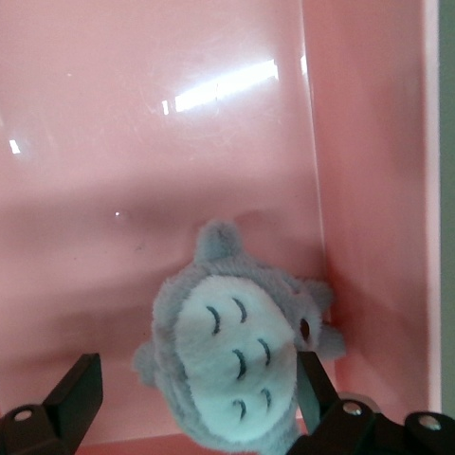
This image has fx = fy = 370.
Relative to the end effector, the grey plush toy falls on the right.
